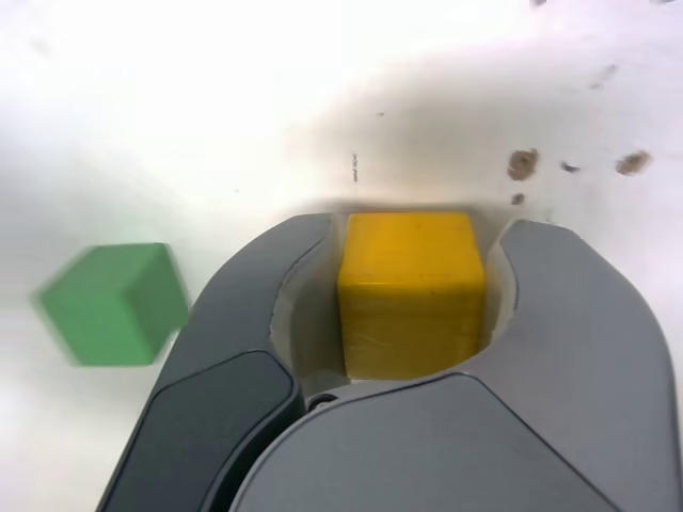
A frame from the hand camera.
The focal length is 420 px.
Depth-wise, point (35, 169) or point (562, 85): which comes first? Answer in JSON.
Answer:
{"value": "point (562, 85)"}
I'd like to know which is nearer the camera: point (223, 26) or point (490, 210). Answer in JSON.
Answer:
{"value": "point (223, 26)"}
How far is point (97, 281) beyond point (126, 495) as seen from the camera? [cm] Answer in JSON.
Answer:
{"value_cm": 11.7}
